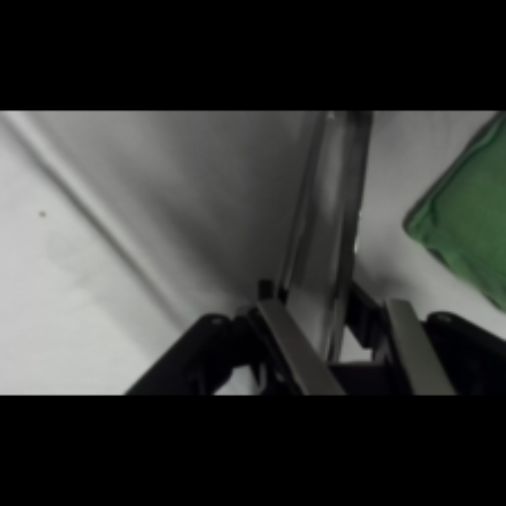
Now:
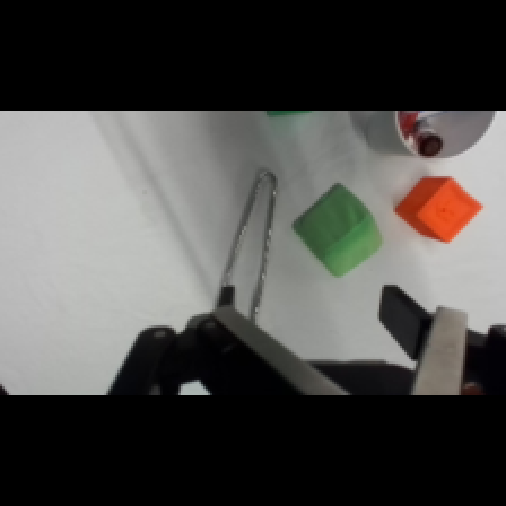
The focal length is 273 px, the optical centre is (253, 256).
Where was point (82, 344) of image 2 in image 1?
out of view
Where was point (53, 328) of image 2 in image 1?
out of view
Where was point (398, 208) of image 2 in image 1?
out of view
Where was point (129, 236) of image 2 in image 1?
[43, 313]
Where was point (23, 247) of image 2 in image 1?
out of view
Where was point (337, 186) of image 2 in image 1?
out of view
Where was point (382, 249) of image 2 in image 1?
out of view
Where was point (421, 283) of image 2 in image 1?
out of view
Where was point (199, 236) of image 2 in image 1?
[192, 286]
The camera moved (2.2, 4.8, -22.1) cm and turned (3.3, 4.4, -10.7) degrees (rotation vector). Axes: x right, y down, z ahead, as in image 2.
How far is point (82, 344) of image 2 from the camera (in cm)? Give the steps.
In image 1: out of view, so can't triangulate
Estimated depth: about 42.2 cm
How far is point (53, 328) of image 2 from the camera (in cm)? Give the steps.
In image 1: out of view, so can't triangulate
Estimated depth: about 41.6 cm
